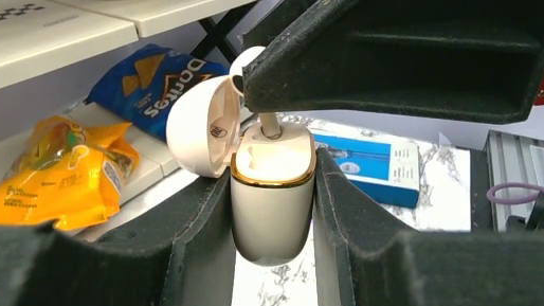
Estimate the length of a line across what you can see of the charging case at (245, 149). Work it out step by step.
Actual size ≈ 5.1 cm
Opposite edges: (200, 82), (306, 238)
Apparent size = √((306 − 200)² + (238 − 82)²) = 189 px
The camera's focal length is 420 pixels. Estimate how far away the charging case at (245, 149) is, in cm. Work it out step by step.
Distance from the camera = focal length × actual size ÷ apparent size = 420 × 5.1 ÷ 189 = 11.3 cm
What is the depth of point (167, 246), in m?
0.067
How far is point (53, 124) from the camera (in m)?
0.520
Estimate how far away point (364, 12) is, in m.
0.108
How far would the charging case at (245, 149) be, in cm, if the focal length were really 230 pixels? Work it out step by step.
Distance from the camera = focal length × actual size ÷ apparent size = 230 × 5.1 ÷ 189 = 6.2 cm
